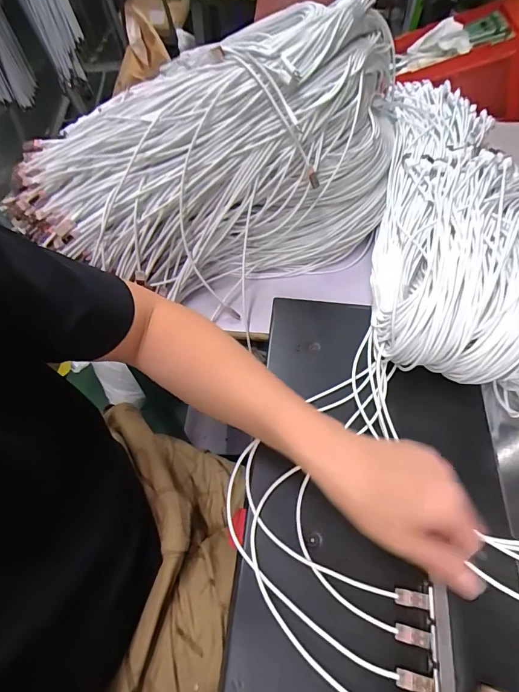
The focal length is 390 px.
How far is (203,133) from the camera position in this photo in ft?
1.47

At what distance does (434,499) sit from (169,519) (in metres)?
0.32

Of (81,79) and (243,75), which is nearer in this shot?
(243,75)

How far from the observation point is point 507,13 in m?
0.78

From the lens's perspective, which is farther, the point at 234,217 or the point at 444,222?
the point at 234,217

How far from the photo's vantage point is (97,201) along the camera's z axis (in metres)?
0.49

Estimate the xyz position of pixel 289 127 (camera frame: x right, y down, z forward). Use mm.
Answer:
(32, -241, 429)

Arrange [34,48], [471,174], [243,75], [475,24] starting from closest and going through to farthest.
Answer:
[243,75] < [471,174] < [475,24] < [34,48]

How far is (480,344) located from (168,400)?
881 millimetres

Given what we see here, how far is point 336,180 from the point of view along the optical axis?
523 mm

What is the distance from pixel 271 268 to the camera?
1.962 ft

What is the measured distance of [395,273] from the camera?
1.581 ft

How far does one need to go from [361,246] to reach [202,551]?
0.50m

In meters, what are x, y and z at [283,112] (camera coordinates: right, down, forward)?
(0.025, -0.254, 0.422)

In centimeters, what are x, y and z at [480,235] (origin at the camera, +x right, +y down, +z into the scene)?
(22.7, -11.3, 39.9)

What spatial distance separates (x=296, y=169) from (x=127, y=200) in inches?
8.40

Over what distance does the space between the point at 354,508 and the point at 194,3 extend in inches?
62.87

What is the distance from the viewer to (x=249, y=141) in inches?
17.61

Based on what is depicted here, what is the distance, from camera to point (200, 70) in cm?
44.5

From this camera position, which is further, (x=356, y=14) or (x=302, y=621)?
(x=356, y=14)

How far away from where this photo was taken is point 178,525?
0.47m

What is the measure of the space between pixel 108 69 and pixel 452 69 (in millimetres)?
2010

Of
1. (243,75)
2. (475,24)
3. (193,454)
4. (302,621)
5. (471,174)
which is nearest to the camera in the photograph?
(302,621)
